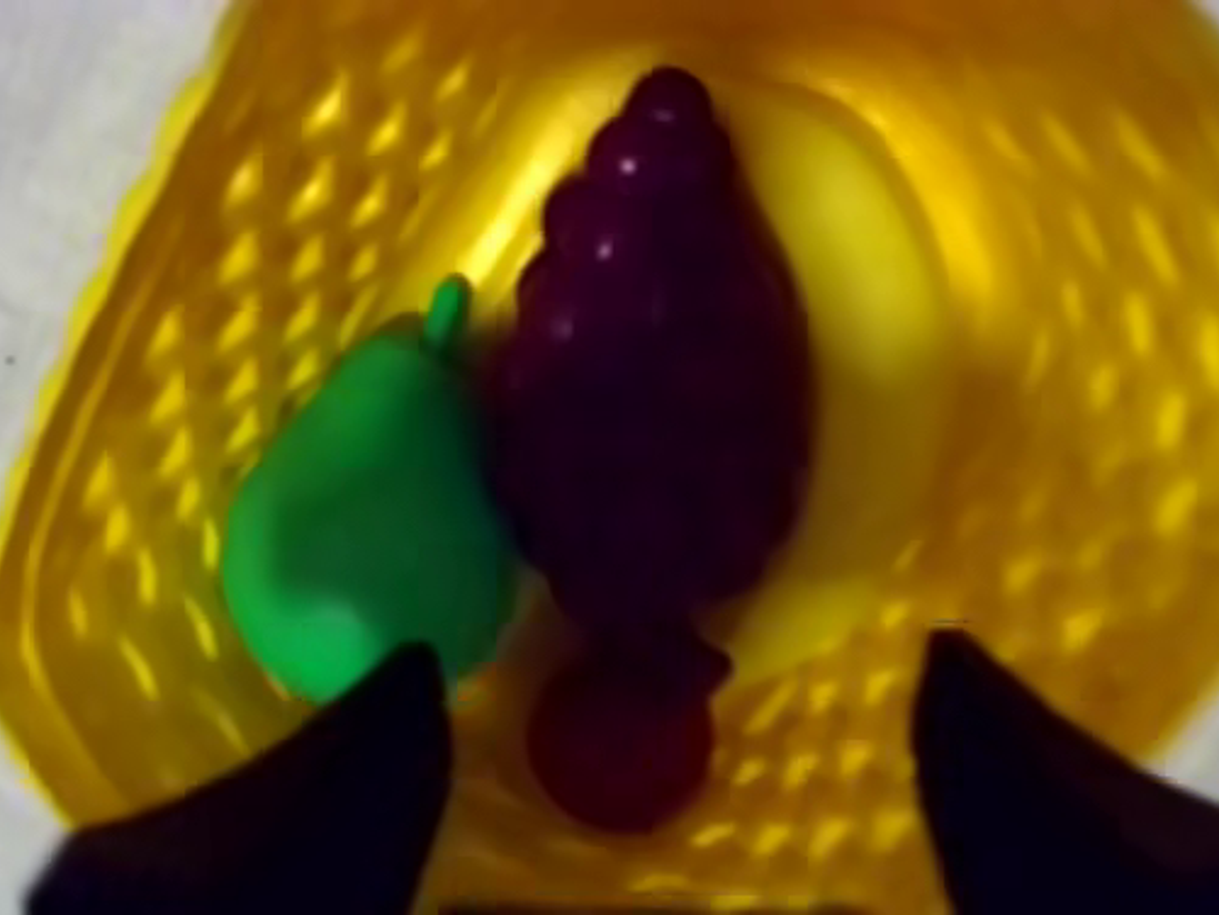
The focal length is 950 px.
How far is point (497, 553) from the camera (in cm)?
18.2
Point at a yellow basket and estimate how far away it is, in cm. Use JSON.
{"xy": [1139, 366], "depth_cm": 17.8}
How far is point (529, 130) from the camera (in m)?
0.185
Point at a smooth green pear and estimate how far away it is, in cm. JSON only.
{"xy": [361, 524], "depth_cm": 16.6}
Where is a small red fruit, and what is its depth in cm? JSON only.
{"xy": [616, 745], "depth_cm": 20.2}
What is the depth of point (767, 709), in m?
0.215
